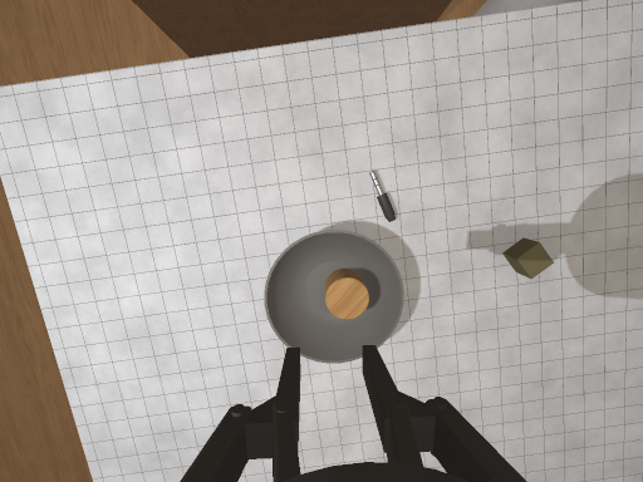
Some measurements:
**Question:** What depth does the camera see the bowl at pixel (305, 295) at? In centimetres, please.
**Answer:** About 41.6 centimetres

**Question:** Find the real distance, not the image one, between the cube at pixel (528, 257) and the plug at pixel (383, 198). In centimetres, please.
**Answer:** About 17.8 centimetres

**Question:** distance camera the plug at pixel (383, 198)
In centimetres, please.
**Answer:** About 38.9 centimetres

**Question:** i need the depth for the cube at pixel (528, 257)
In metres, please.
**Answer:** About 0.384 metres

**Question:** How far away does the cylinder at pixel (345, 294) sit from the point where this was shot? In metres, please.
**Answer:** About 0.371 metres

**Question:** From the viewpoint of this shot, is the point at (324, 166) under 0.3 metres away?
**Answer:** No

